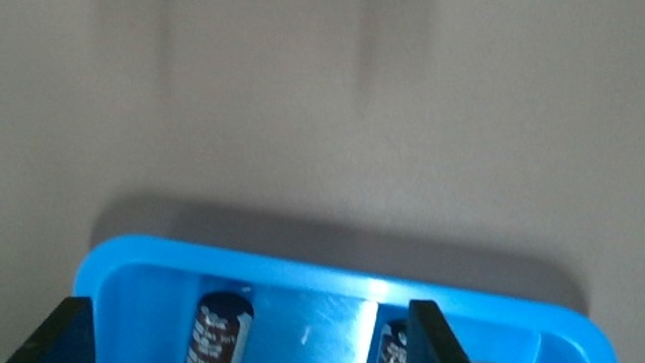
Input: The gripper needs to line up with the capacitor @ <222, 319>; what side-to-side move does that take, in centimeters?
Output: 2.0 centimeters left
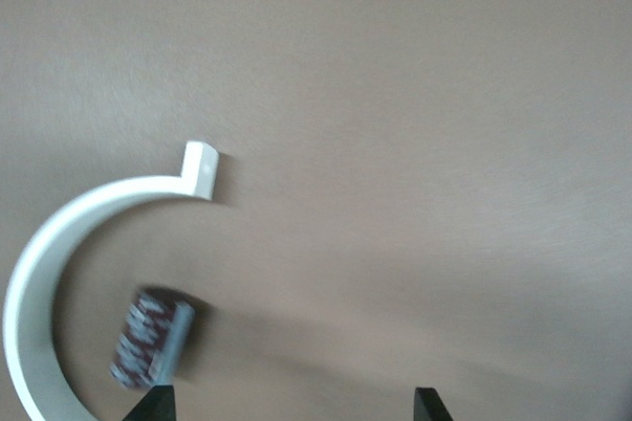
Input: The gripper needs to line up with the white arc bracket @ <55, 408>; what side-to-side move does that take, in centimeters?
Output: 13.1 centimeters left
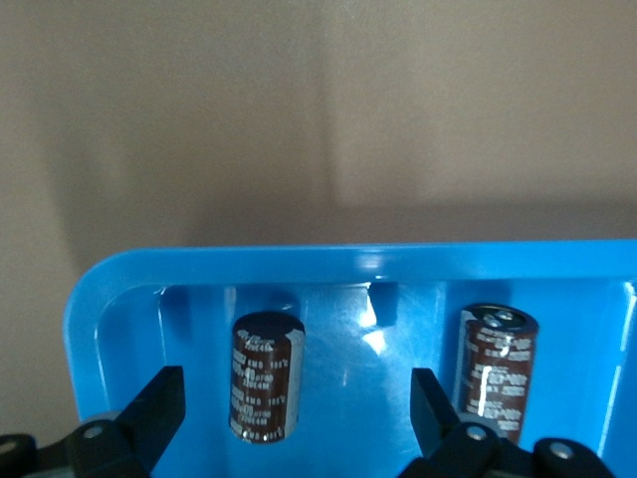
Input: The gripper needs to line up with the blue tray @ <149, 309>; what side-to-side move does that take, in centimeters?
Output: 6.2 centimeters left
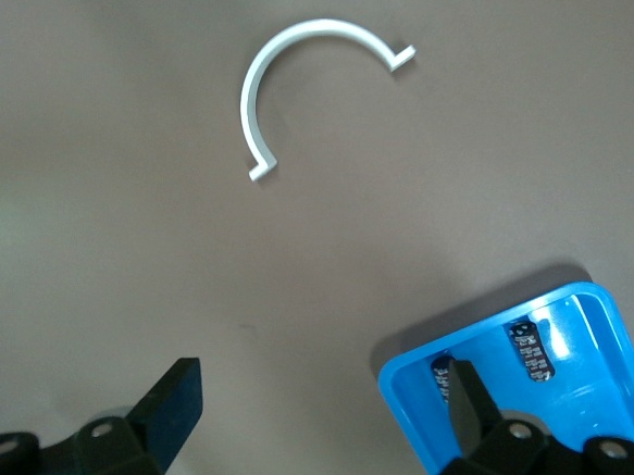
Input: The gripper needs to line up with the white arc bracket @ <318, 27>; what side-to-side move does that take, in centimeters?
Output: 2.1 centimeters left
